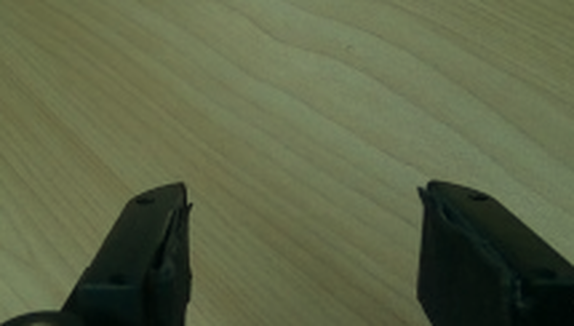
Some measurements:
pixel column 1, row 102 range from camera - 20.2cm
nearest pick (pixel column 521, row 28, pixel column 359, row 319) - pixel column 359, row 319
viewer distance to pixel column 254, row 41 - 19.8cm
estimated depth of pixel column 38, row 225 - 18.1cm
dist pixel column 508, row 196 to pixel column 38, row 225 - 14.3cm
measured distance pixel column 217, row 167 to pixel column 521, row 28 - 10.4cm
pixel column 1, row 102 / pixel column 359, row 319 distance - 14.4cm
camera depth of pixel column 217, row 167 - 18.1cm
